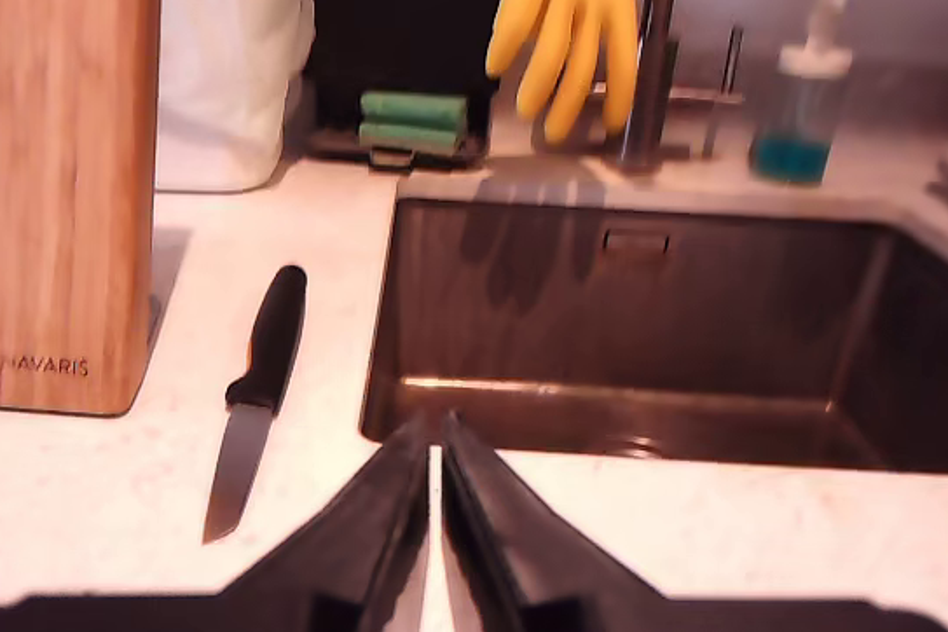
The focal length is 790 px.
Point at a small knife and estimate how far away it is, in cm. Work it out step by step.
Pixel: (255, 405)
Edges: (226, 395), (277, 413)
Size in pixels = sqrt((277 - 226)**2 + (413 - 395)**2) = 54 px
True size ~ 2.4 cm
Distance = focal length * true size / size in pixels = 790 * 2.4 / 54 = 35.1 cm
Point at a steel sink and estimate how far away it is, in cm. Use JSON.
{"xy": [655, 337], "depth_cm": 75.1}
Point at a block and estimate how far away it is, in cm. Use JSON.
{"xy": [6, 109], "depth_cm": 33.4}
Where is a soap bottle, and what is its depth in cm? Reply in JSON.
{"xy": [803, 100], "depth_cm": 69.1}
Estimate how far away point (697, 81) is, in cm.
77.5
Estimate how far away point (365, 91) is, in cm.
71.4
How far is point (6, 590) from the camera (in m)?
0.259
